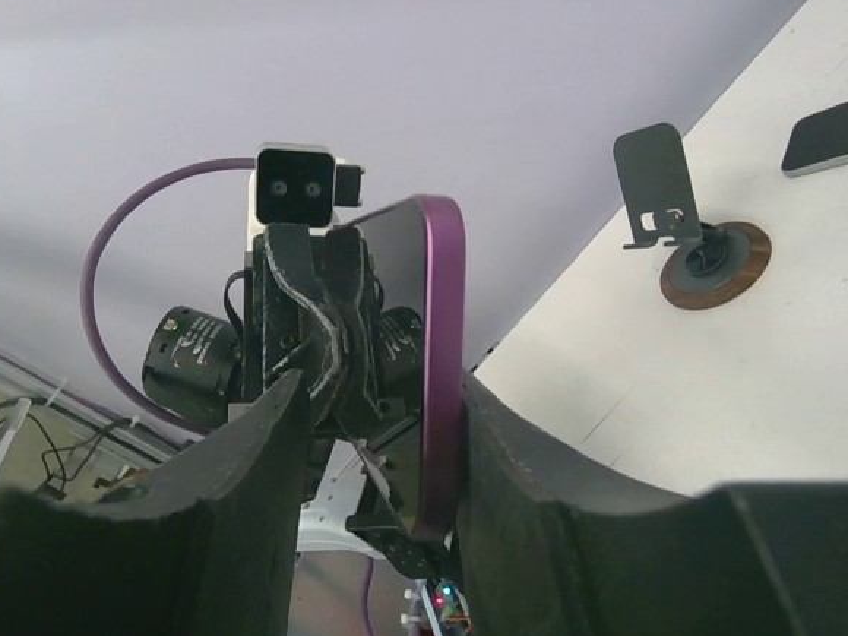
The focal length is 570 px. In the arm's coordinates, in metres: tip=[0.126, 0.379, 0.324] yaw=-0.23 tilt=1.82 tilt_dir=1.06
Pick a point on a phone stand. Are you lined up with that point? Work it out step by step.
Phone stand: pixel (717, 263)
Going straight down, the gripper lands: below the picture
Gap right in the picture ≈ 0.108 m
Gap up in the picture ≈ 0.323 m
Picture right, in the arm's axes = (cos(yaw), sin(yaw)) = (cos(-0.23), sin(-0.23)) = (0.974, -0.228)
Picture up, in the arm's axes = (-sin(yaw), cos(yaw)) = (0.228, 0.974)
Move = gap right × picture right + gap up × picture up = 0.108 × (0.974, -0.228) + 0.323 × (0.228, 0.974) = (0.179, 0.290) m
Goal = tip + move = (0.126, 0.379) + (0.179, 0.290) = (0.305, 0.669) m
Length of the move = √(0.179² + 0.290²) = 0.341 m
Lined up (within 0.02 m)? 0.341 ≥ 0.02, so no
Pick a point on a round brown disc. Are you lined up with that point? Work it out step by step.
Round brown disc: pixel (739, 282)
Going straight down, the gripper lands: below the picture
Gap right in the picture ≈ 0.108 m
Gap up in the picture ≈ 0.297 m
Picture right, in the arm's axes = (cos(yaw), sin(yaw)) = (cos(-0.23), sin(-0.23)) = (0.974, -0.228)
Picture up, in the arm's axes = (-sin(yaw), cos(yaw)) = (0.228, 0.974)
Move = gap right × picture right + gap up × picture up = 0.108 × (0.974, -0.228) + 0.297 × (0.228, 0.974) = (0.173, 0.265) m
Goal = tip + move = (0.126, 0.379) + (0.173, 0.265) = (0.299, 0.644) m
Length of the move = √(0.173² + 0.265²) = 0.316 m
Lined up (within 0.02 m)? 0.316 ≥ 0.02, so no
